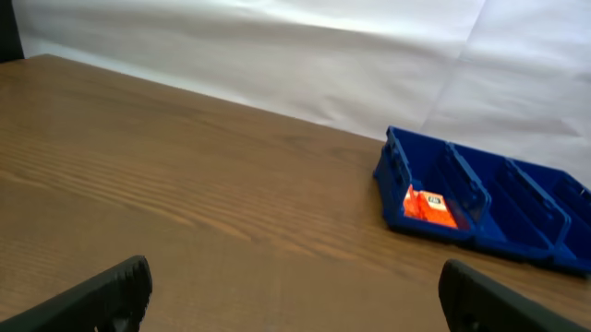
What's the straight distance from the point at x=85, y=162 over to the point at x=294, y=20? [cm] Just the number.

38.3

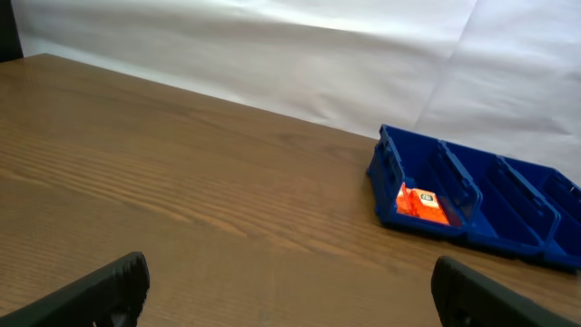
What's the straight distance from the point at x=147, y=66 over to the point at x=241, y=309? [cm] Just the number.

52.5

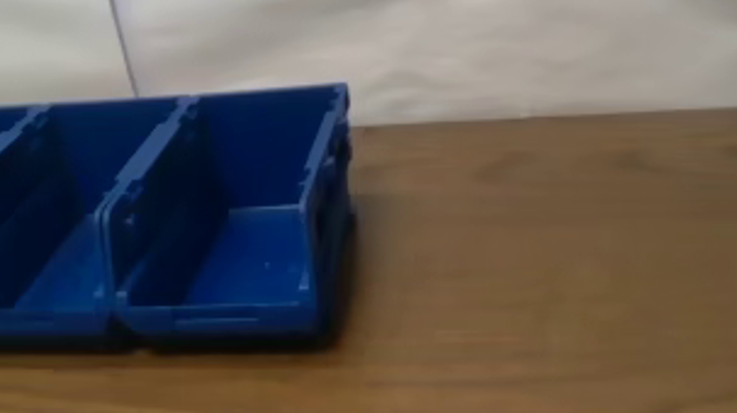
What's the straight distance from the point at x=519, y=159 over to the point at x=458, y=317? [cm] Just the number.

18.0

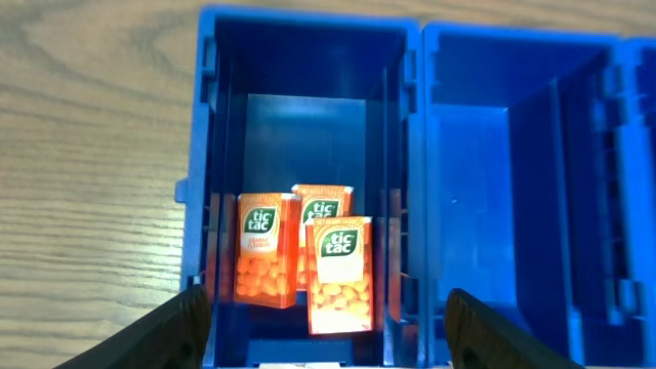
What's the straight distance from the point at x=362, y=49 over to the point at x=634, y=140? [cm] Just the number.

13.0

